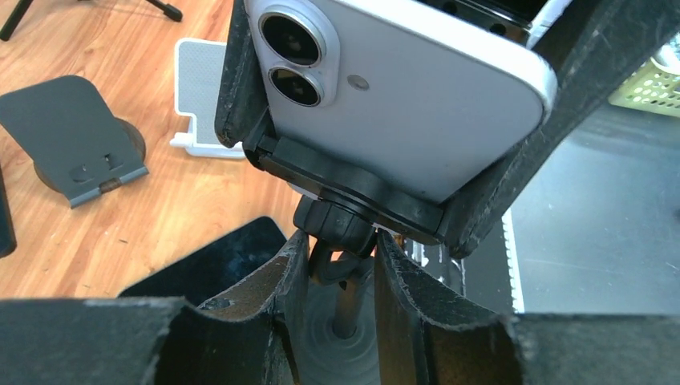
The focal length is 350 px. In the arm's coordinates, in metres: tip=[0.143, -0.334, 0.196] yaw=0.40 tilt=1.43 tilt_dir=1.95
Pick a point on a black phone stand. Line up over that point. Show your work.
Black phone stand: at (354, 188)
Going straight down, the gripper lands at: (343, 236)
Offset right in the picture ≈ -0.002 m
Offset up in the picture ≈ -0.001 m
Picture right, in the arm's axes = (cos(yaw), sin(yaw)) = (cos(0.40), sin(0.40)) = (0.921, 0.389)
Picture up, in the arm's axes = (-sin(yaw), cos(yaw)) = (-0.389, 0.921)
Move = offset right × picture right + offset up × picture up = -0.002 × (0.921, 0.389) + (-0.001) × (-0.389, 0.921) = (-0.001, -0.002) m
Target = tip + move = (0.143, -0.334) + (-0.001, -0.002) = (0.142, -0.336) m
Length of the move = √((-0.001)² + (-0.002)²) = 0.002 m
Lined up to begin with (within 0.02 m)? 0.002 < 0.02, so yes
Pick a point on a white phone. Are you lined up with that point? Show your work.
White phone: at (418, 96)
Going straight down, the gripper lands at: (343, 236)
Offset right in the picture ≈ 0.005 m
Offset up in the picture ≈ -0.001 m
Picture right, in the arm's axes = (cos(yaw), sin(yaw)) = (cos(0.40), sin(0.40)) = (0.921, 0.389)
Picture up, in the arm's axes = (-sin(yaw), cos(yaw)) = (-0.389, 0.921)
Move = offset right × picture right + offset up × picture up = 0.005 × (0.921, 0.389) + (-0.001) × (-0.389, 0.921) = (0.005, 0.001) m
Target = tip + move = (0.143, -0.334) + (0.005, 0.001) = (0.148, -0.333) m
Length of the move = √(0.005² + 0.001²) = 0.005 m
Lined up (within 0.02 m)? 0.005 < 0.02, so yes
